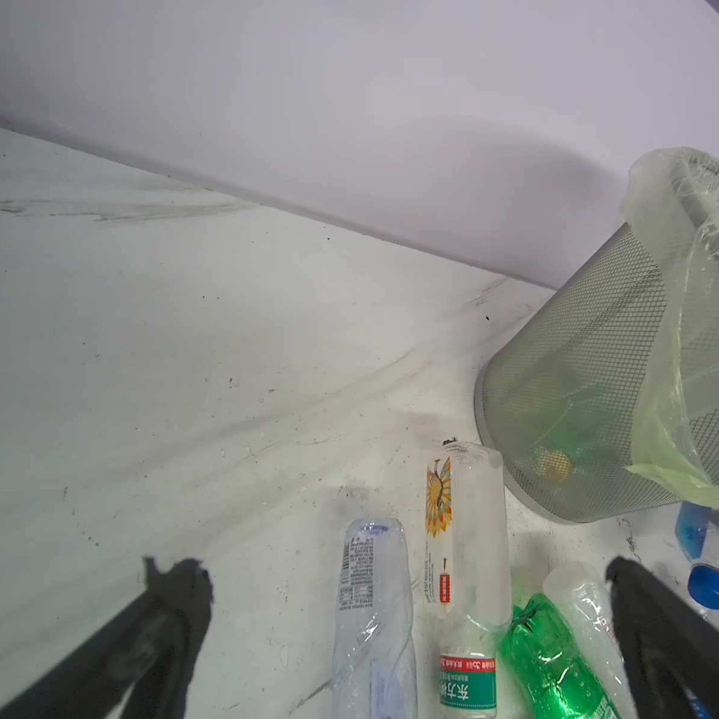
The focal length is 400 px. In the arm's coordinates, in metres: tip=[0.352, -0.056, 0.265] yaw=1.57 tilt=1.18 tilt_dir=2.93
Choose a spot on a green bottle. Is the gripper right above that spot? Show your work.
Green bottle: pixel (564, 692)
Where the gripper would land: (245, 652)
Gap right in the image ≈ 0.233 m
Gap up in the image ≈ -0.021 m
Image right, in the arm's axes = (cos(yaw), sin(yaw)) = (cos(1.57), sin(1.57)) = (0.001, 1.000)
Image up, in the arm's axes = (-sin(yaw), cos(yaw)) = (-1.000, 0.001)
Move = gap right × image right + gap up × image up = 0.233 × (0.001, 1.000) + (-0.021) × (-1.000, 0.001) = (0.021, 0.233) m
Goal = tip + move = (0.352, -0.056) + (0.021, 0.233) = (0.373, 0.177) m
Length of the move = √(0.021² + 0.233²) = 0.234 m
Lined up (within 0.02 m)? 0.234 ≥ 0.02, so no
